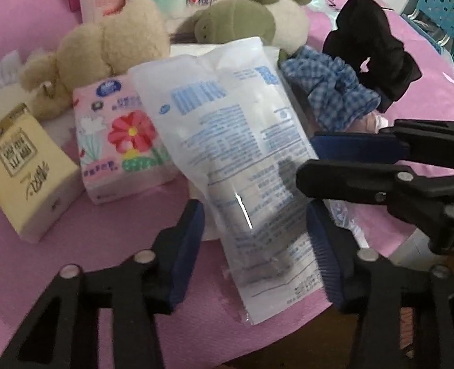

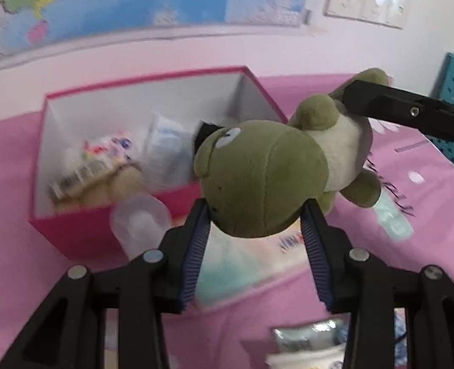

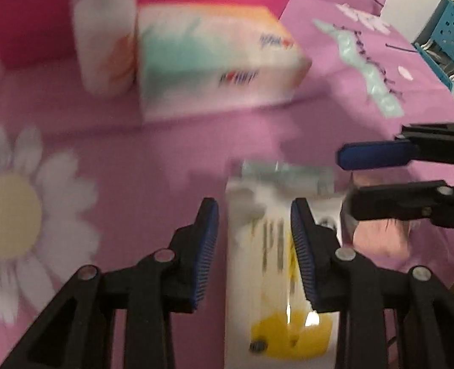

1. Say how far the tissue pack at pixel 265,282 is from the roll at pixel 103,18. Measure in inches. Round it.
7 in
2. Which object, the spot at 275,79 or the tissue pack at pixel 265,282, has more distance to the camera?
the spot at 275,79
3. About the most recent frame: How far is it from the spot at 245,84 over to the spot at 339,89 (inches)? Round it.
5 in
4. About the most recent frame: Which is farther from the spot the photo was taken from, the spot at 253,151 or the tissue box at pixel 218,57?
the spot at 253,151
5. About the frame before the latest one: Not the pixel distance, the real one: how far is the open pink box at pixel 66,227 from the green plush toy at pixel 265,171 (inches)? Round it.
7 in
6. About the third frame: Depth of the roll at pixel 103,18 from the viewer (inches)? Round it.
5 in
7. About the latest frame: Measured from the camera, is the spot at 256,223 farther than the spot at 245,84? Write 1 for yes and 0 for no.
0
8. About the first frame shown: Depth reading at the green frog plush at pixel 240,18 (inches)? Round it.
6 in
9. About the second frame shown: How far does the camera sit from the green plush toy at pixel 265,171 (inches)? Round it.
4 in
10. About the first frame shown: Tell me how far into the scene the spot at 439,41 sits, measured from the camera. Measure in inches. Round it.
22 in
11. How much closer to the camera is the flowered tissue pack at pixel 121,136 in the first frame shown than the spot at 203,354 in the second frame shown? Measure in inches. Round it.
3 in
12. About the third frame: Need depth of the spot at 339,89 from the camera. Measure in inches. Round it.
10 in
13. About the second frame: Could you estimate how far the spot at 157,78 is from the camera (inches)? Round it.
12 in
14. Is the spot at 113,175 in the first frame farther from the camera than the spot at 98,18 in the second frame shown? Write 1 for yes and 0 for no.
0
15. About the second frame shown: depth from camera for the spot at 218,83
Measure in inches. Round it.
14 in
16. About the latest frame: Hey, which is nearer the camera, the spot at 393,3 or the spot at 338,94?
the spot at 338,94
